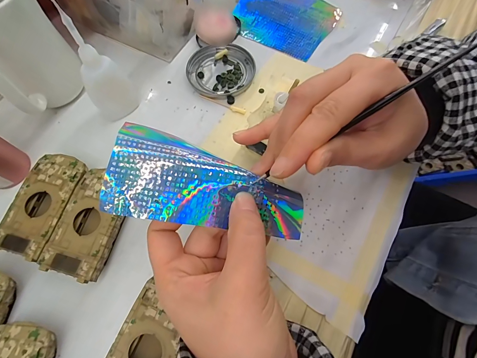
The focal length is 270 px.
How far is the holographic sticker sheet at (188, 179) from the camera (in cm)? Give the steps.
Edge pixels: (106, 166), (303, 205)
True span: about 13.2 cm
Span in the image = sqrt((303 - 106)^2 + (205 - 166)^2) = 201 px
Depth = focal length * true span / span in the image = 270 * 13.2 / 201 = 17.7 cm
